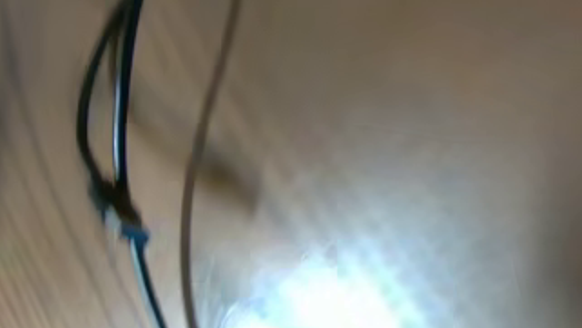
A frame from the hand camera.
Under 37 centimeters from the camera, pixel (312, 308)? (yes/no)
Yes.

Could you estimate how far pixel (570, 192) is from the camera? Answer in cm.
17 centimeters.

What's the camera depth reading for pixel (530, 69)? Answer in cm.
18 centimeters.

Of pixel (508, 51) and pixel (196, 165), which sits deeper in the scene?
Pixel (196, 165).

